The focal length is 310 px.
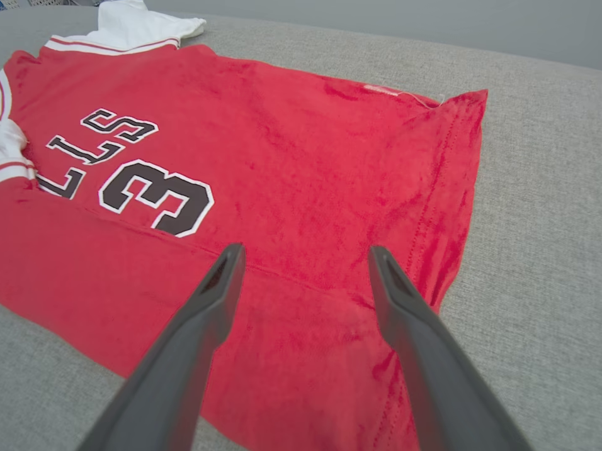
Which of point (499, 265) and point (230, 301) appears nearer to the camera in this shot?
point (230, 301)

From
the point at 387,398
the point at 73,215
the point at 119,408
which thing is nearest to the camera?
the point at 119,408

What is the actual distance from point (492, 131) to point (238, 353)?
224mm

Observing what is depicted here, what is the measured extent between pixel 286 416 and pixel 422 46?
1.056ft

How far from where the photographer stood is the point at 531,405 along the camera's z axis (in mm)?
142

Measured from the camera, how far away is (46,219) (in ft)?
0.682

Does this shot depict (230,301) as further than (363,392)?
No

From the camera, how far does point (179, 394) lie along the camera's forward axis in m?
0.061

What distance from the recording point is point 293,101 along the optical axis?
242 millimetres

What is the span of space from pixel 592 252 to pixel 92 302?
0.292 meters

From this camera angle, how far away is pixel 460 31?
44.0cm

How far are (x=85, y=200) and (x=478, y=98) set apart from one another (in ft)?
0.934

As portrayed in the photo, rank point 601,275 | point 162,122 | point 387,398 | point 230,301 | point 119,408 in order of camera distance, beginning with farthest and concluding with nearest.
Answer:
1. point 162,122
2. point 601,275
3. point 387,398
4. point 230,301
5. point 119,408

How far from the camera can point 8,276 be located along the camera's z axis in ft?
0.635

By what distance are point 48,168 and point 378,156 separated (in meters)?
0.249

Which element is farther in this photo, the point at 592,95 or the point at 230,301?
the point at 592,95

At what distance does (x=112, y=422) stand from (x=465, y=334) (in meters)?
0.157

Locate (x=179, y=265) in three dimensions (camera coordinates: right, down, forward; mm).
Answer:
(-73, 24, 183)

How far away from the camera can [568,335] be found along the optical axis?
6.05 inches

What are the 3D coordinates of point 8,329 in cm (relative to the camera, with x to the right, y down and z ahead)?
(-18.1, 6.5, 18.0)

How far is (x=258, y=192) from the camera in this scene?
0.203 metres

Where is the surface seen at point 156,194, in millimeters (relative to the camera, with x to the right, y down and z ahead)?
(-99, -21, 208)

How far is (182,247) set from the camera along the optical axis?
187mm
